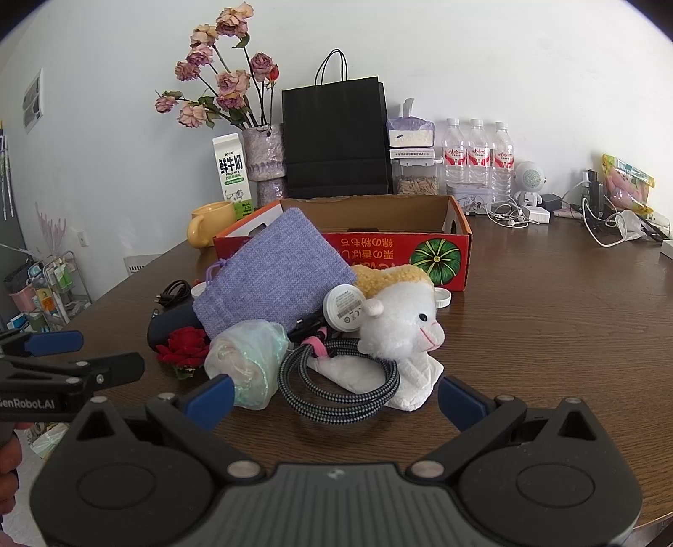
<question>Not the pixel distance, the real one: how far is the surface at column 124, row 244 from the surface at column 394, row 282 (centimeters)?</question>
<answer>140.4 centimeters</answer>
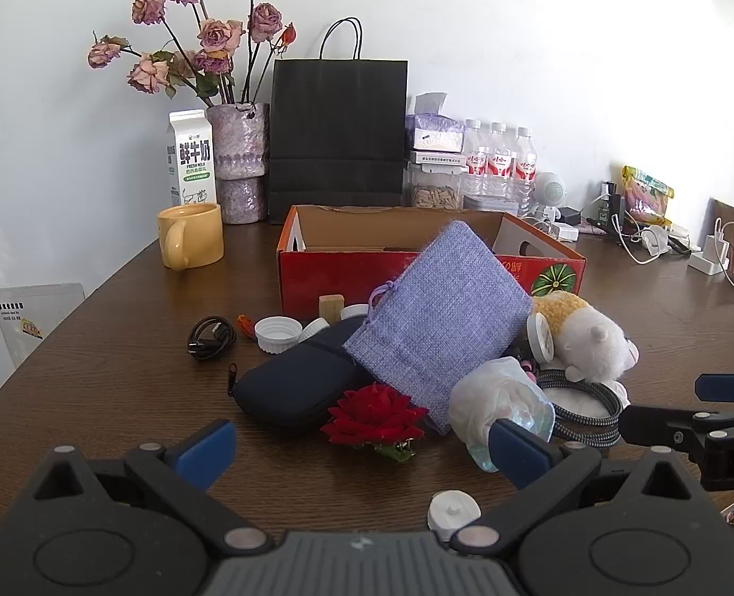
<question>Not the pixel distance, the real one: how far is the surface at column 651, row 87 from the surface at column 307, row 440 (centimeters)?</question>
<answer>118.9 centimeters</answer>
